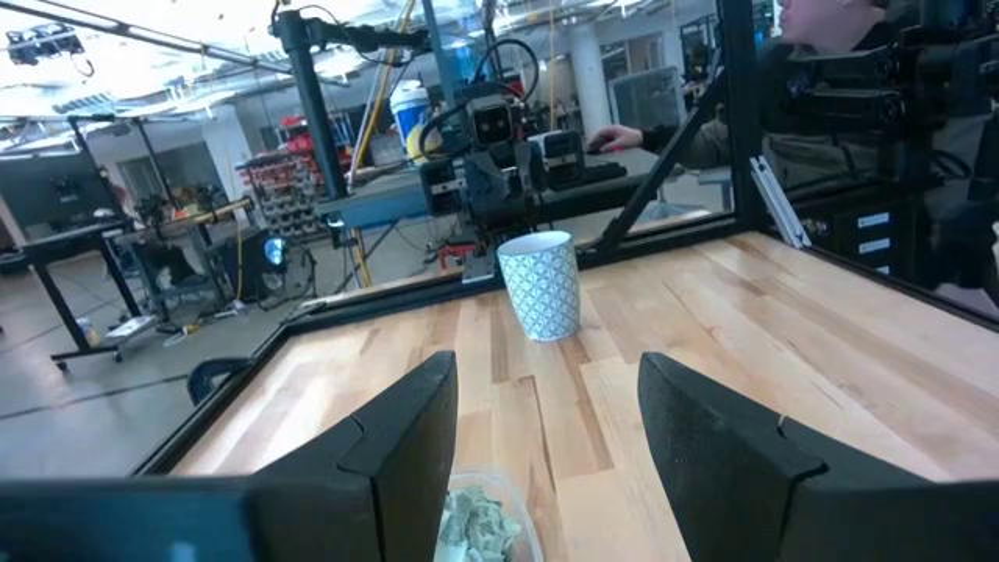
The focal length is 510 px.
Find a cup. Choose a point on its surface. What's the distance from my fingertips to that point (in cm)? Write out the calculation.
Where the fingertips would meet: at (550, 374), depth: about 11.0 cm
Cup: at (536, 256), depth: about 49.5 cm
Ahead = object depth - fingertip depth = 49.5 - 11.0 = 38.5 cm
Right of the fingertips: about 2.1 cm
Down from the fingertips: about -4.7 cm
Straight-line distance = sqrt(ahead^2 + right^2 + down^2) = sqrt(38.5^2 + 2.1^2 + (-4.7)^2) = 38.8 cm
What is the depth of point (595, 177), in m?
1.010
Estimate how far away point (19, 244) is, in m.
3.078
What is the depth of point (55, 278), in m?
3.464
